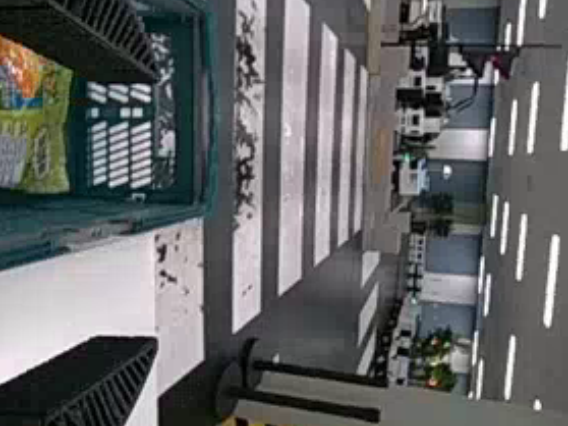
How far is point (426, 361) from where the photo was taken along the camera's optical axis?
32.903 ft

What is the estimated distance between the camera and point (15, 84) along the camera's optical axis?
0.37 metres

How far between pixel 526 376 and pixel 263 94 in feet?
21.28

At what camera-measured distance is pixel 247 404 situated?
2.65 meters

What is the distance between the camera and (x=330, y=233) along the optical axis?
471.4cm

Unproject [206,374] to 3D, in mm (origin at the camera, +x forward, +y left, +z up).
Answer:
(2378, 402, -851)

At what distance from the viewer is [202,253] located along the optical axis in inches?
88.25

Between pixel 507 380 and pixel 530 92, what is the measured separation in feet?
17.87

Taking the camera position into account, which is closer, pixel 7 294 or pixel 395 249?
pixel 7 294

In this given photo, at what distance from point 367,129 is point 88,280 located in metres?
6.21

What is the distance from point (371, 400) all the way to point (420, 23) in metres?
6.86

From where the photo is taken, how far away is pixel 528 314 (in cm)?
688.6

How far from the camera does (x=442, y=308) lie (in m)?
13.67

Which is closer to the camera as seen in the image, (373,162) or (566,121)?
(566,121)

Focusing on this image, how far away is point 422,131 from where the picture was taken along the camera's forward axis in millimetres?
8900

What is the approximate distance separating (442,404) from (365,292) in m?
4.51

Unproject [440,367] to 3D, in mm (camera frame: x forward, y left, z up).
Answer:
(9887, -3620, -3575)

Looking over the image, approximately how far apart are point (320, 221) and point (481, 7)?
1190.4 cm

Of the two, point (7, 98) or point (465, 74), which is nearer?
point (7, 98)

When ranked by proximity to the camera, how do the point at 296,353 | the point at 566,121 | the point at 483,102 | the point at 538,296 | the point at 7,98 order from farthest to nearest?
the point at 483,102, the point at 538,296, the point at 566,121, the point at 296,353, the point at 7,98

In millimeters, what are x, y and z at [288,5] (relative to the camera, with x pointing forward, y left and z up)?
(3065, -34, 1449)

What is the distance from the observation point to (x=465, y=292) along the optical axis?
13398 millimetres

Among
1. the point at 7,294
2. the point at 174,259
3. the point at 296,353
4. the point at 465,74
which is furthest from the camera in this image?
the point at 465,74
